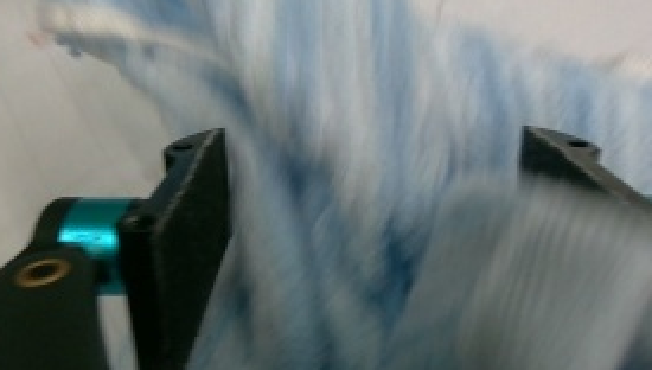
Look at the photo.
The image puts the surface at 546,43 at a depth of 20.0 cm.
The distance between the lens and the surface at 15,217 is 19.2 cm.
Measured point to point, the surface at 226,335 and the surface at 304,321 are 2.4 cm apart.
The surface at 304,321 appears at a camera distance of 15.1 cm.
Along the camera's viewing axis, the surface at 470,91 is 17.8 cm out.
Depth comparison of the surface at 226,335 and the surface at 560,3: the farther is the surface at 560,3.
The distance between the lens and the surface at 50,72 is 22.2 cm.
A string stretched from the surface at 50,72 to the surface at 470,91 would measure 17.8 cm.
